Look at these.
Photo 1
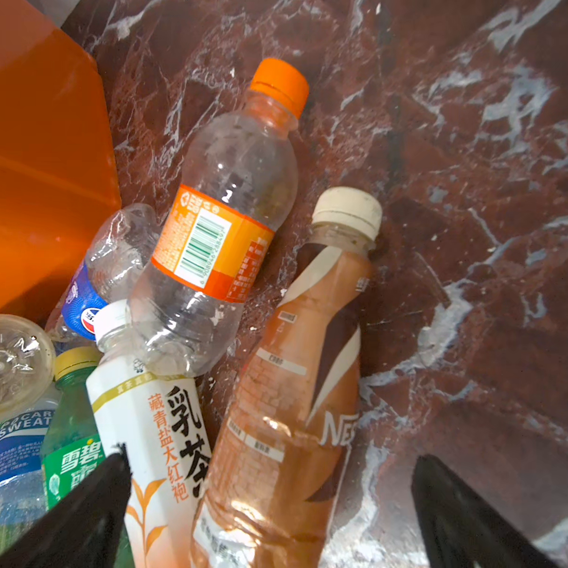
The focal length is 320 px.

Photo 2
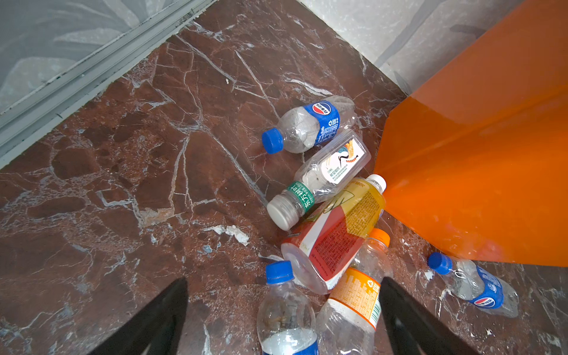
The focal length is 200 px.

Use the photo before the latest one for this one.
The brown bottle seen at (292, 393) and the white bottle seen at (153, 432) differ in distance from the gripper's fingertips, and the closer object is the brown bottle.
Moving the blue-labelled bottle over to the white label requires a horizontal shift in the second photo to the left.
